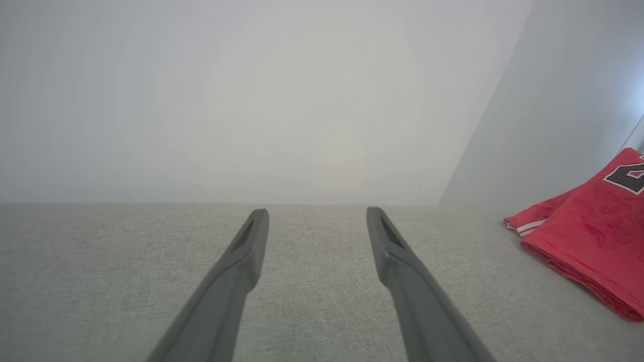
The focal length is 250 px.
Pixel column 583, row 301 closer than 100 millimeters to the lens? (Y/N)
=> N
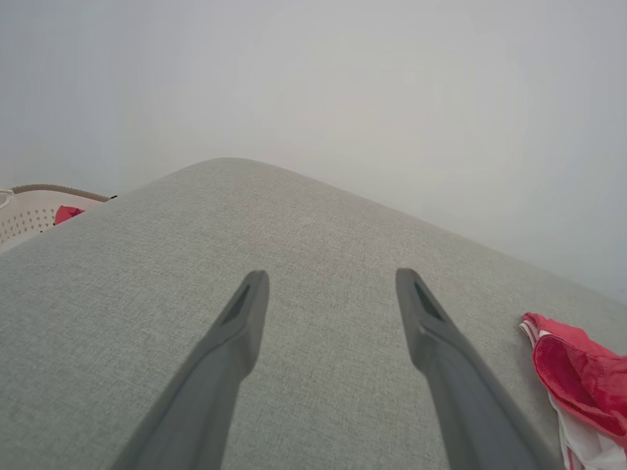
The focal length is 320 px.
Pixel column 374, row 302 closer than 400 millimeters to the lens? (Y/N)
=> Y
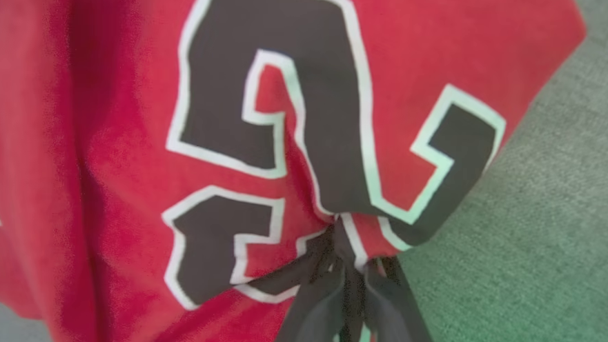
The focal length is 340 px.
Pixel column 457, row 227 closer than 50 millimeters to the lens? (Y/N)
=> N
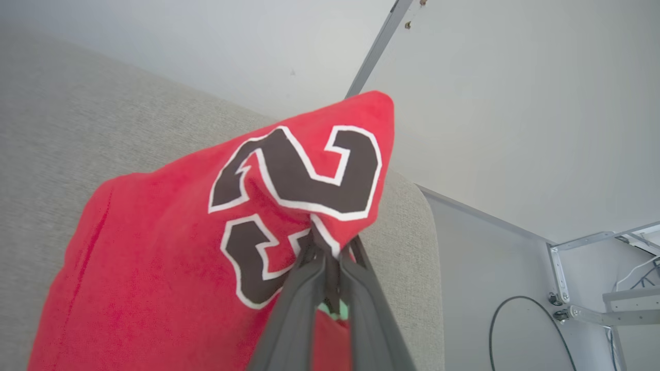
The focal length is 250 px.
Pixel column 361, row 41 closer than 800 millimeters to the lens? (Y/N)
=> Y
